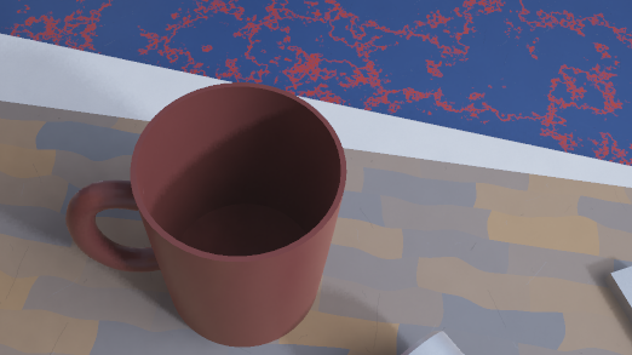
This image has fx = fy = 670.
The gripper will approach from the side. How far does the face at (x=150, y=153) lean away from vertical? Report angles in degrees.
1
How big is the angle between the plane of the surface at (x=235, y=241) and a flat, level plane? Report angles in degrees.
0
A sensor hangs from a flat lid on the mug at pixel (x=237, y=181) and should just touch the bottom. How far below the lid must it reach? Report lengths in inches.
3.1
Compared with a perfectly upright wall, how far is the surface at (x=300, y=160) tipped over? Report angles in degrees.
2
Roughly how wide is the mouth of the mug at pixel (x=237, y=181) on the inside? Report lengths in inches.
2.6
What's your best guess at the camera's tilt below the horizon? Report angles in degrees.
57
